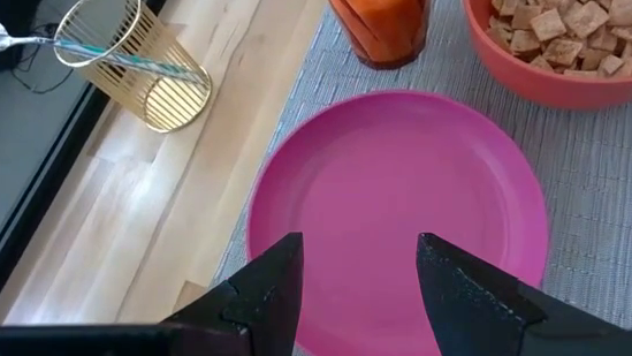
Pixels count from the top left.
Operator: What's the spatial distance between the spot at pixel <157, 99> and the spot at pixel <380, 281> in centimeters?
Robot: 28.7
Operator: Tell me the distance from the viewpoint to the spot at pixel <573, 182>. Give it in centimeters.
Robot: 24.1
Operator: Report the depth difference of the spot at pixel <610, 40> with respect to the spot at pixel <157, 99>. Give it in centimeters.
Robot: -14.3
